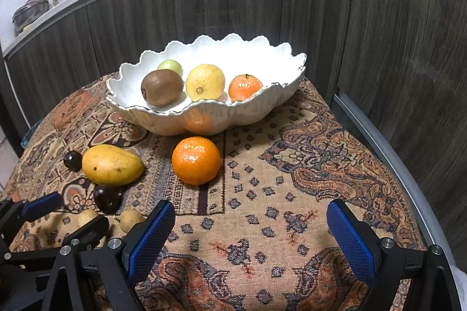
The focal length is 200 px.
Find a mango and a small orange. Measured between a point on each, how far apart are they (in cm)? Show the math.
Mango: at (106, 164), depth ~ 15.2 cm
Small orange: at (196, 157), depth ~ 16.2 cm
Gap across the image ~ 9.1 cm
Depth gap = 16.2 - 15.2 = 1.0 cm
Total distance = sqrt(gap across the image**2 + depth gap**2) = sqrt(9.1**2 + 1.0**2) = 9.2 cm
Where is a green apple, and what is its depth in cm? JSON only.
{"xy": [170, 64], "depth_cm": 28.7}
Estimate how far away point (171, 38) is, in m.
0.646
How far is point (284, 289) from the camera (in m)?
0.108
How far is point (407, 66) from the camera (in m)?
0.216
